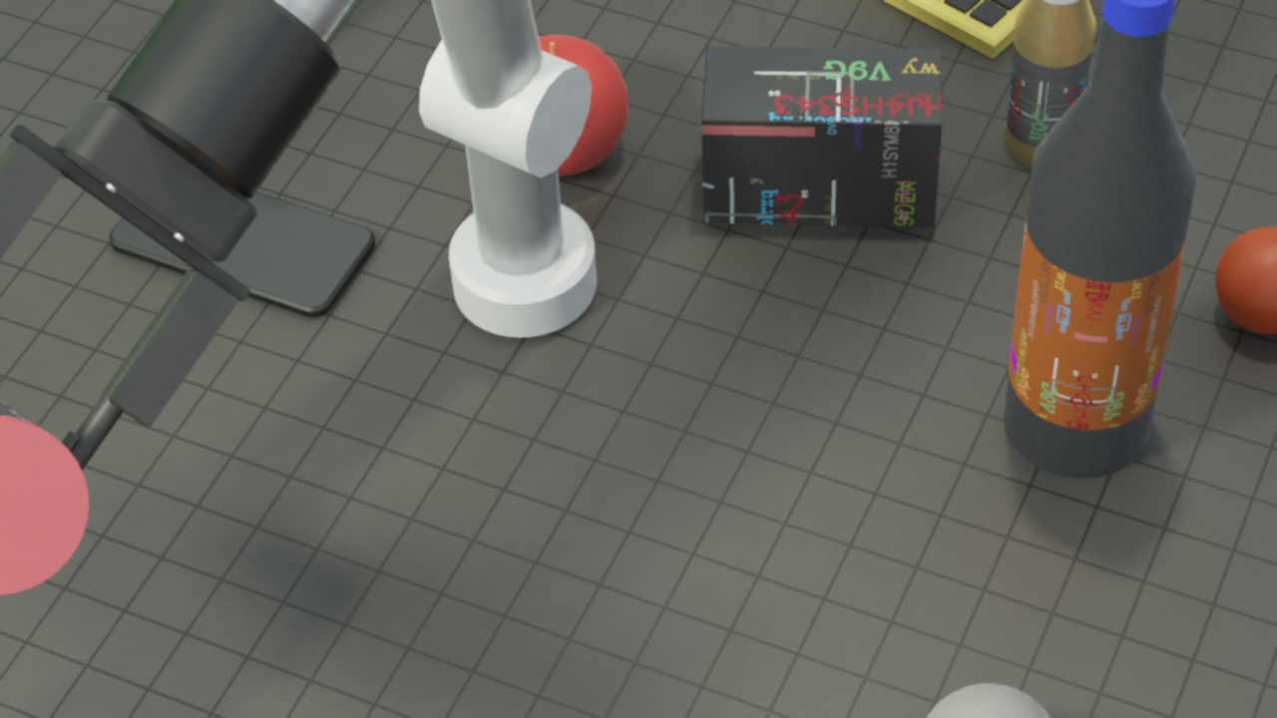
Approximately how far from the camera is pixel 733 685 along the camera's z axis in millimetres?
1238

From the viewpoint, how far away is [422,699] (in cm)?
123.9

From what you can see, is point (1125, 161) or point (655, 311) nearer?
point (1125, 161)

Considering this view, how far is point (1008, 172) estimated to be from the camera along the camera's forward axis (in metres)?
1.454

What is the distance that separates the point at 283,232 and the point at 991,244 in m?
0.395

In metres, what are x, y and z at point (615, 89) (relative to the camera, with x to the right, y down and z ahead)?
(-0.013, -0.151, 1.428)

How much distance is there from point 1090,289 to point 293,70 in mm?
402

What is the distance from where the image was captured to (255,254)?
56.02 inches

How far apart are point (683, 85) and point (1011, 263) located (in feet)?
0.763

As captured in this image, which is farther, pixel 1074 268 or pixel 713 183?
pixel 713 183

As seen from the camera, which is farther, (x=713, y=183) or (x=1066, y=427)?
(x=713, y=183)

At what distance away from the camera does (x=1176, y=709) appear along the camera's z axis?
122.0cm

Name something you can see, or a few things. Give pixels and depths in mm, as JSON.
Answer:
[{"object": "bottle", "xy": [1100, 258], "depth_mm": 1186}]

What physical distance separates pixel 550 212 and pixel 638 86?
0.191 meters

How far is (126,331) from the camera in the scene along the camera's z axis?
55.14 inches

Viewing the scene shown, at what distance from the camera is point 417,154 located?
148.1 cm

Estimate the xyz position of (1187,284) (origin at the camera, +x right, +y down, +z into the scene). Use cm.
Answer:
(29.9, -4.1, 139.4)

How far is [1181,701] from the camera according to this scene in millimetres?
1222
